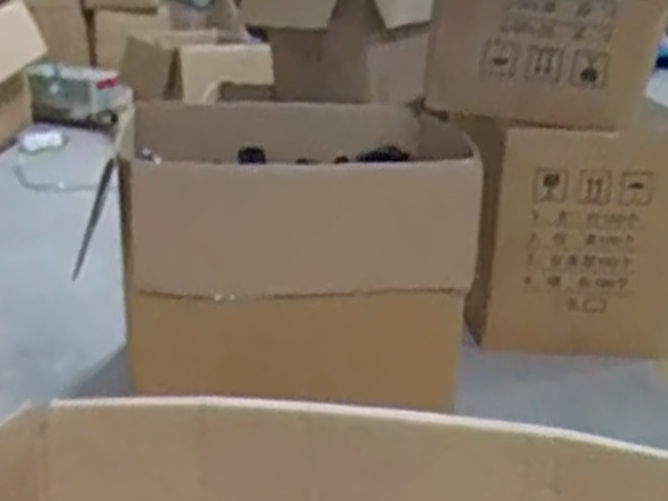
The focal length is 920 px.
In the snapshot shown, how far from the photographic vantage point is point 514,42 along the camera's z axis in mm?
1680

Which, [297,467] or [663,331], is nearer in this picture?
[297,467]

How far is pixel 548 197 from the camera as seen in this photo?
1.754 m

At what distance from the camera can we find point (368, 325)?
1526 mm

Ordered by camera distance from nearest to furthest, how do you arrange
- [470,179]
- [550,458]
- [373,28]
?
1. [550,458]
2. [470,179]
3. [373,28]

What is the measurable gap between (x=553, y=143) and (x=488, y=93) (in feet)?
0.500

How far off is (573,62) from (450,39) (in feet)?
0.740

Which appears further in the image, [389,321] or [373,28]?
[373,28]

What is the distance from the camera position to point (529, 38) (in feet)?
5.483

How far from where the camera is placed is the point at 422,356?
1.558 metres

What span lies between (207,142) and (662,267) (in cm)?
91.6

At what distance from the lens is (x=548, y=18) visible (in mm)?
1650

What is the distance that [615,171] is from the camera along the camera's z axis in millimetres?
1743

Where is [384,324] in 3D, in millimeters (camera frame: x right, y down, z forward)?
(84, 122, 1522)

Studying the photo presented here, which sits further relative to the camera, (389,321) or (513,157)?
(513,157)

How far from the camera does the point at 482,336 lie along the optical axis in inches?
74.02

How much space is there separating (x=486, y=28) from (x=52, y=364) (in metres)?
1.047

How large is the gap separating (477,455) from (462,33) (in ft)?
3.744

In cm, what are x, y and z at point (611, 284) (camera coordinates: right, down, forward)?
(54.5, 6.6, 183.3)

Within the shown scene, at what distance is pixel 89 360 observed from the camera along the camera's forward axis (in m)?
1.812

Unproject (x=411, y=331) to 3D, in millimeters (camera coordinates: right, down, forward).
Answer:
(128, 134, 1538)

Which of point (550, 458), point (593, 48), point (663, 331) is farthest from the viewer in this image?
point (663, 331)

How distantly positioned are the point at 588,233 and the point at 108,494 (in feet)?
4.219
